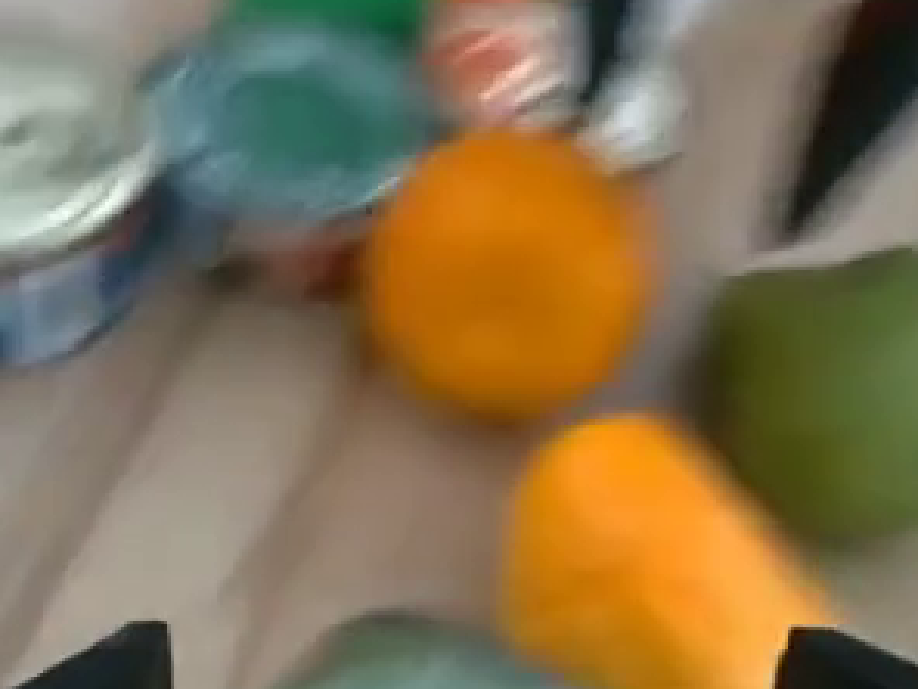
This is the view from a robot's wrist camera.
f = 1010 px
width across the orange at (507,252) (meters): 0.069
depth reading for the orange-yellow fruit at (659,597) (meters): 0.201
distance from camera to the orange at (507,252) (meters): 0.231
